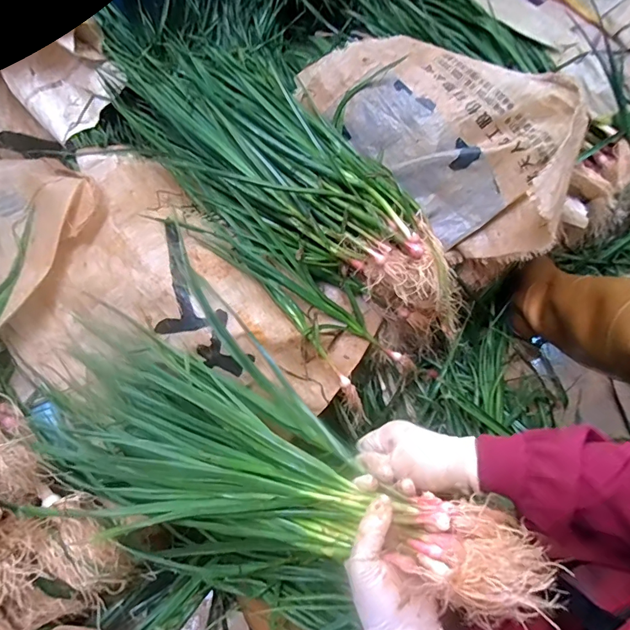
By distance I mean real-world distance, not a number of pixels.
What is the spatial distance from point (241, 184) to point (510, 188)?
1.270ft

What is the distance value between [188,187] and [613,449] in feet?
1.948

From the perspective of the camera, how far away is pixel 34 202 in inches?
25.17

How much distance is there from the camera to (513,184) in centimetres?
62.6

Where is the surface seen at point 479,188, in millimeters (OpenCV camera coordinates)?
(242, -186, 642)

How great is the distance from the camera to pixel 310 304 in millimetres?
627

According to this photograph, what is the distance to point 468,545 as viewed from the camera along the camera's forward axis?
1.105 feet

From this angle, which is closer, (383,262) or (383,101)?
(383,262)

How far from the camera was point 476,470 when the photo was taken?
390mm

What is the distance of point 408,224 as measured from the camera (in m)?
0.642

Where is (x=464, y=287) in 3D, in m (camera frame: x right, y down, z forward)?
(0.249, -0.045, 0.724)

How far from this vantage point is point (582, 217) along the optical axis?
668mm

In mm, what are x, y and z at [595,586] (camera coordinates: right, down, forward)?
(248, 240, 385)

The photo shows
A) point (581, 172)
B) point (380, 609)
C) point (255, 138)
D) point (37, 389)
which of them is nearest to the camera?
point (380, 609)

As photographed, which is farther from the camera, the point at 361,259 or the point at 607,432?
the point at 607,432

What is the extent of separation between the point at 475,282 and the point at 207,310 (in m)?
0.450

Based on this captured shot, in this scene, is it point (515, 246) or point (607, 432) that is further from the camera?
point (607, 432)

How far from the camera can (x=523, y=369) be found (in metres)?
0.800

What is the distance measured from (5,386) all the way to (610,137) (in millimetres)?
1023

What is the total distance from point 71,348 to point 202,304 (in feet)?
0.659

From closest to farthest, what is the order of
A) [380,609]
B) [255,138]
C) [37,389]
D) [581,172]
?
[380,609], [37,389], [255,138], [581,172]

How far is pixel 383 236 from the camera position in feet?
2.027

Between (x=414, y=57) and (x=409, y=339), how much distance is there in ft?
1.484
